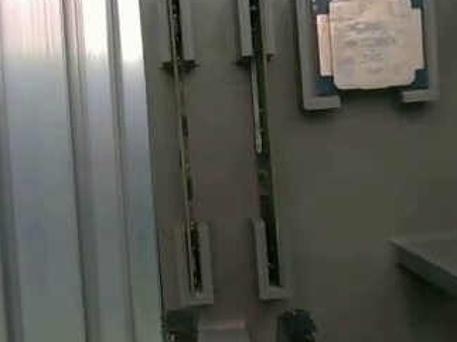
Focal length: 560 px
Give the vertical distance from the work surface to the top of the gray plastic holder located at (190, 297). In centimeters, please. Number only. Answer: 3.0
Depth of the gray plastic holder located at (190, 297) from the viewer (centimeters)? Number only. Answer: 25.4
